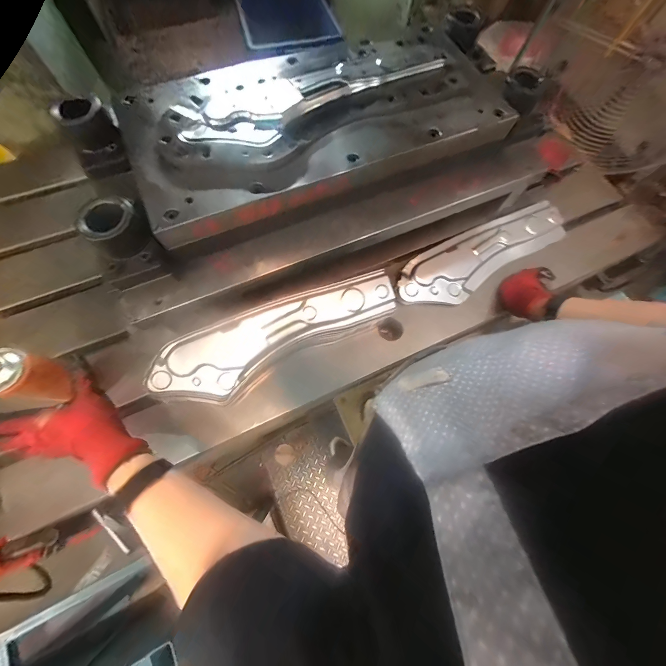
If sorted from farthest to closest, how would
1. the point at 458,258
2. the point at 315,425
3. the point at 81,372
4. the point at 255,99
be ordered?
the point at 315,425
the point at 458,258
the point at 255,99
the point at 81,372

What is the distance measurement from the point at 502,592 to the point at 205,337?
0.452 m

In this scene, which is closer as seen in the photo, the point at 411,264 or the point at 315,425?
the point at 411,264

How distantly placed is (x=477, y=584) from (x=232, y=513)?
0.943 ft

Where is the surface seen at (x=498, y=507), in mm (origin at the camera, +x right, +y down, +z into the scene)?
(92, 97, 157)

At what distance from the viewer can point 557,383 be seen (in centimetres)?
20.8

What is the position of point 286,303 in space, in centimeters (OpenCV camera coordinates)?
(-8.1, -5.1, 48.9)

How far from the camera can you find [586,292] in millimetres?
860

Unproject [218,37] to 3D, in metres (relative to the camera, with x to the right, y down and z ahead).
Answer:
(-0.440, -1.132, 1.086)

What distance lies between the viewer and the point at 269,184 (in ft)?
1.374

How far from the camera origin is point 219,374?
0.471 meters

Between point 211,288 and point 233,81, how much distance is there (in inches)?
13.81

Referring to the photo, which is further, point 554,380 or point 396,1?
point 396,1

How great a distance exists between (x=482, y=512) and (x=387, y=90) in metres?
0.590

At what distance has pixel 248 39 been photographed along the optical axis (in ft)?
3.241

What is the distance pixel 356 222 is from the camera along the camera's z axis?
1.645 feet

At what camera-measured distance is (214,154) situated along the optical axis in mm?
413

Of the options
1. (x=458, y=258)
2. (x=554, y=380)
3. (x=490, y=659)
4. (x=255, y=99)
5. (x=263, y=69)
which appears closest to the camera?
(x=490, y=659)

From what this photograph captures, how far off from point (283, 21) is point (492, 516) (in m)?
1.684

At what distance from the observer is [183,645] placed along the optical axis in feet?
0.712

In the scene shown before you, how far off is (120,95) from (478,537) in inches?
60.79

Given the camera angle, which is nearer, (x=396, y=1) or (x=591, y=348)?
(x=591, y=348)

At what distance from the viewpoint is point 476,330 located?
2.096 ft
